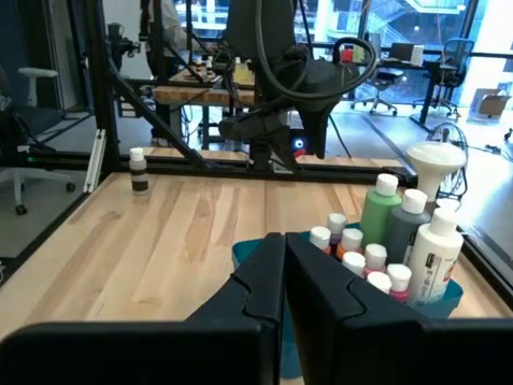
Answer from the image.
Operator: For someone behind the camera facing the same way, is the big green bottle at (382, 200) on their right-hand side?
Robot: yes
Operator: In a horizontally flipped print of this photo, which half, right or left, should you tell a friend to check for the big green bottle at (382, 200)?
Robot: left
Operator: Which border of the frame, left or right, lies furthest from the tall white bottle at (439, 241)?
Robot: left
